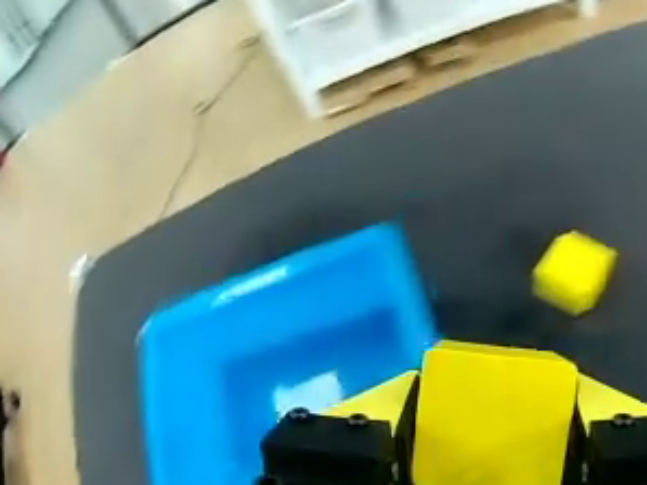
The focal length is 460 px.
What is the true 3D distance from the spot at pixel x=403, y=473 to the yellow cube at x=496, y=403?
0.025 m

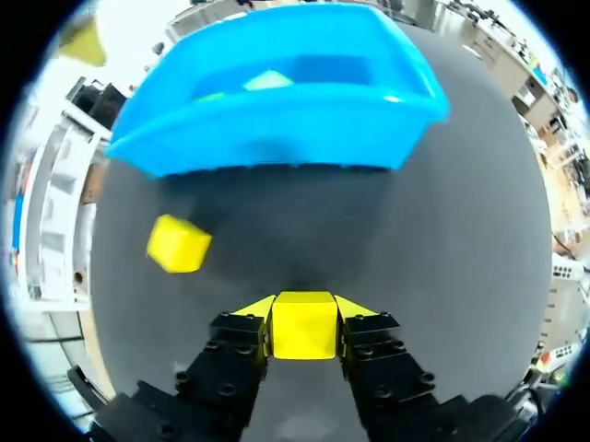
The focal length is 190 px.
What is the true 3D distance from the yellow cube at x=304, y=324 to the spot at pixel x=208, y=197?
0.121 m

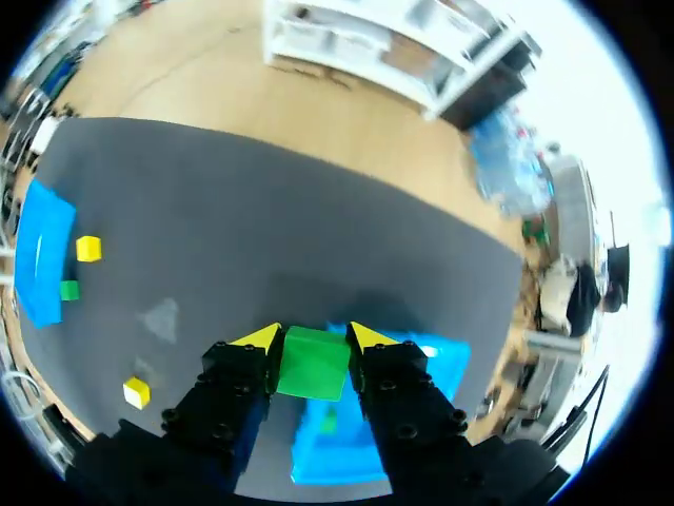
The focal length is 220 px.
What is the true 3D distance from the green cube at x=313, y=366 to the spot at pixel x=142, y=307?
0.255 m

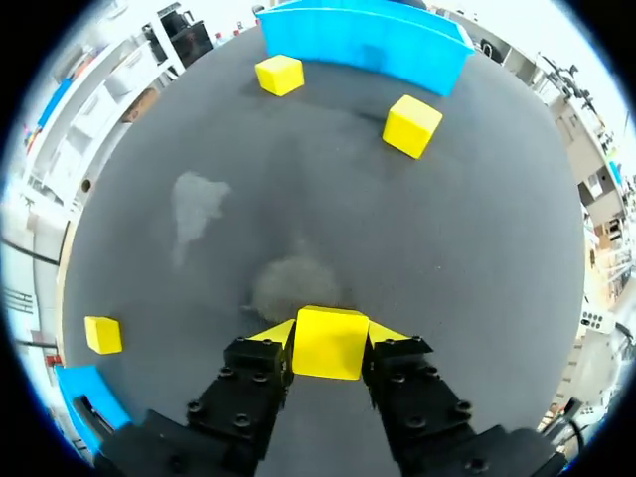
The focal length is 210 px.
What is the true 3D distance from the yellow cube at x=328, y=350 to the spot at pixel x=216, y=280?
0.082 m

